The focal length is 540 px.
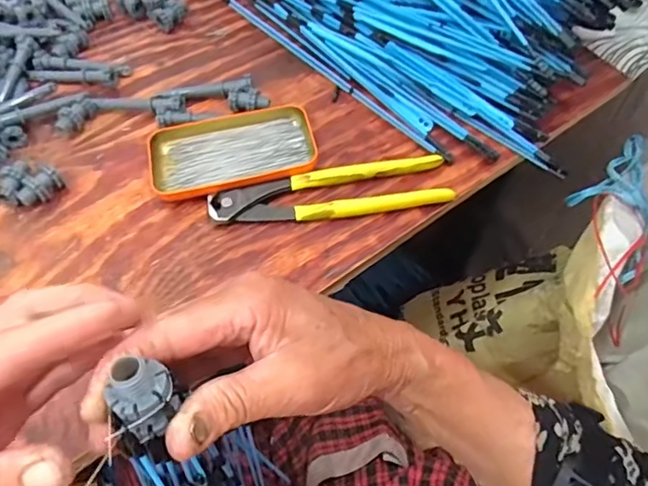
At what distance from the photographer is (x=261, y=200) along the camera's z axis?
0.459 metres

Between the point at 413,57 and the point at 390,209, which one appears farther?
the point at 413,57

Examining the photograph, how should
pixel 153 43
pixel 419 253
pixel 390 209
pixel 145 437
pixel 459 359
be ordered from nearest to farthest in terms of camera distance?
pixel 145 437 < pixel 459 359 < pixel 390 209 < pixel 153 43 < pixel 419 253

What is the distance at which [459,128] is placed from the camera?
0.498m

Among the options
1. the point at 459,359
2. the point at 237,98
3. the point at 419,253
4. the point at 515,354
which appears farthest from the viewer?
the point at 419,253

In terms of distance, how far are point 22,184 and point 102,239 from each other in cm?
8.8

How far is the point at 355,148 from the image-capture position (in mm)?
504

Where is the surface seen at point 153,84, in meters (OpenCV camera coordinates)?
(-0.178, -0.165, 0.561)

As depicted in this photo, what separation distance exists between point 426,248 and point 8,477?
0.947 metres

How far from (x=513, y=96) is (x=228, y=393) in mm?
395

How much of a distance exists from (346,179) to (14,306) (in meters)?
0.289

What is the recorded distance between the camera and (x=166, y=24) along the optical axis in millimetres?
595

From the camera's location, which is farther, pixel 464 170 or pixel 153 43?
pixel 153 43

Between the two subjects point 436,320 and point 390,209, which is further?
point 436,320

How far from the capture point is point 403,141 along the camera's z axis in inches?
19.83

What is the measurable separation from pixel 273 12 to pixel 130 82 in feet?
0.552

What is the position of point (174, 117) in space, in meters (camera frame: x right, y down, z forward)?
(-0.141, -0.119, 0.510)

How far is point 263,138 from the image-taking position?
502 millimetres

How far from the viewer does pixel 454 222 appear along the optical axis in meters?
1.103

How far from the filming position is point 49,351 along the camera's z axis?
0.682 feet

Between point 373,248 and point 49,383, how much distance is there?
10.19 inches

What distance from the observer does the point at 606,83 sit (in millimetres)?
544

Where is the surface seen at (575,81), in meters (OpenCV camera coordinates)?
(0.234, -0.151, 0.503)
